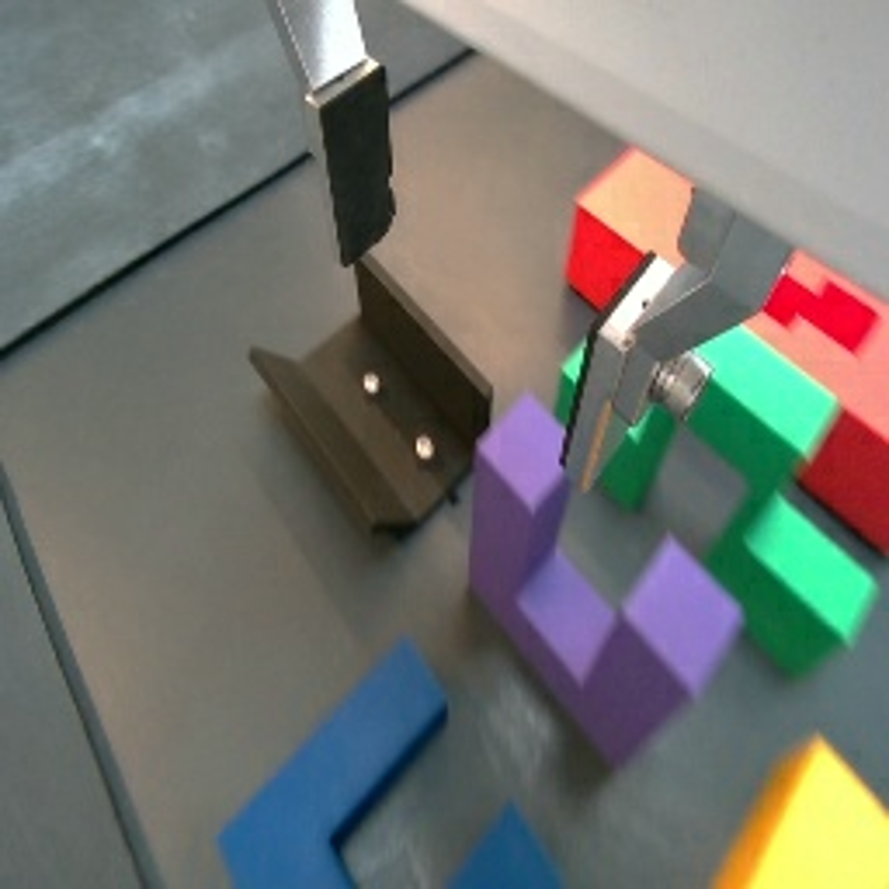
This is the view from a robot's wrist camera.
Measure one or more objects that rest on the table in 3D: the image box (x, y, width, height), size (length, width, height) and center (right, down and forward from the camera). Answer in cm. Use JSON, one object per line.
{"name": "purple block", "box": [580, 538, 163, 226], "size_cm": [3.3, 3.0, 10.0], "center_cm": [8.0, 7.2, 22.4]}
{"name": "purple block", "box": [469, 396, 101, 205], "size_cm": [3.2, 3.2, 9.9], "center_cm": [3.3, 3.2, 25.2]}

